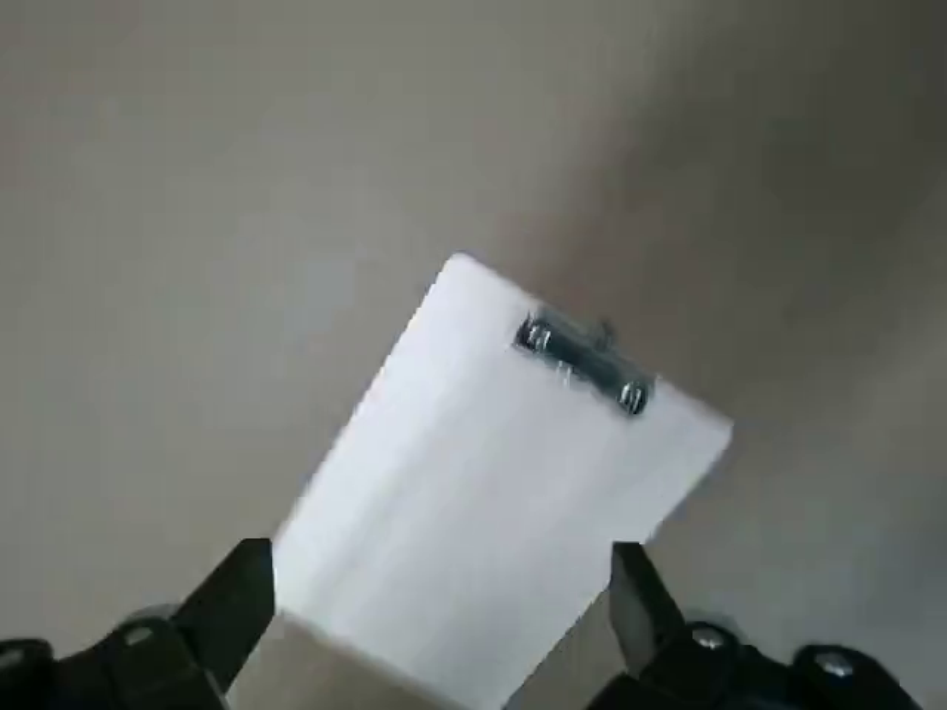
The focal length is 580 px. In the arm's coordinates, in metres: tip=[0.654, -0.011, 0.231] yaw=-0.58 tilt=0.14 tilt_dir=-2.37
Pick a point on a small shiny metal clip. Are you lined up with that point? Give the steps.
Small shiny metal clip: pixel (548, 336)
Going straight down, the gripper lands at: (479, 350)
Error right in the image ≈ 0.045 m
Error up in the image ≈ 0.010 m
Image right, in the arm's axes = (cos(yaw), sin(yaw)) = (cos(-0.58), sin(-0.58)) = (0.836, -0.548)
Image up, in the arm's axes = (-sin(yaw), cos(yaw)) = (0.548, 0.836)
Move = error right × image right + error up × image up = 0.045 × (0.836, -0.548) + 0.010 × (0.548, 0.836) = (0.043, -0.016) m
Goal = tip + move = (0.654, -0.011) + (0.043, -0.016) = (0.697, -0.027) m
Distance to move = √(0.043² + (-0.016)²) = 0.046 m
Lined up (within 0.02 m)? 0.046 ≥ 0.02, so no
